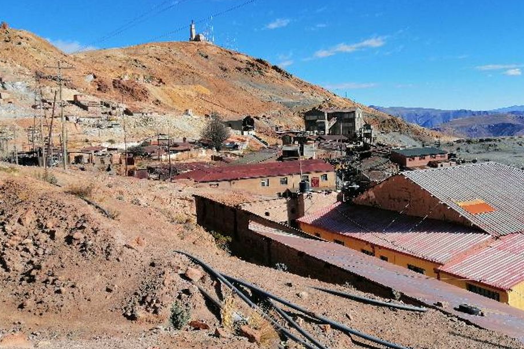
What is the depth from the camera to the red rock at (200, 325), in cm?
730.9
